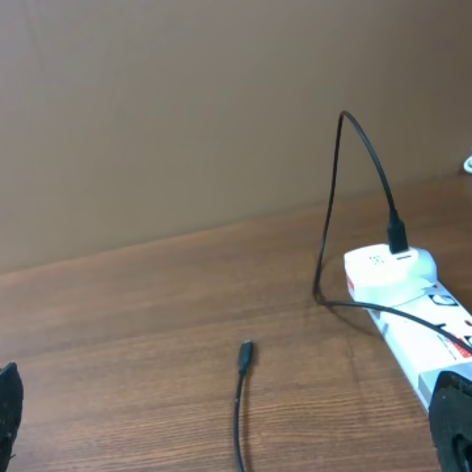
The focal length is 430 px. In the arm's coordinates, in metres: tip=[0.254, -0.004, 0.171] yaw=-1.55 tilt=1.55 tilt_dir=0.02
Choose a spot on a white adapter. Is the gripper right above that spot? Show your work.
White adapter: at (392, 279)
Spot straight below the gripper: below the image
Offset right in the image ≈ 0.102 m
Offset up in the image ≈ 0.214 m
Image right, in the arm's axes = (cos(yaw), sin(yaw)) = (cos(-1.55), sin(-1.55)) = (0.021, -1.000)
Image up, in the arm's axes = (-sin(yaw), cos(yaw)) = (1.000, 0.021)
Move = offset right × image right + offset up × image up = 0.102 × (0.021, -1.000) + 0.214 × (1.000, 0.021) = (0.216, -0.098) m
Goal = tip + move = (0.254, -0.004) + (0.216, -0.098) = (0.470, -0.102) m
Distance to move = √(0.216² + (-0.098)²) = 0.237 m
Lined up (within 0.02 m)? 0.237 ≥ 0.02, so no
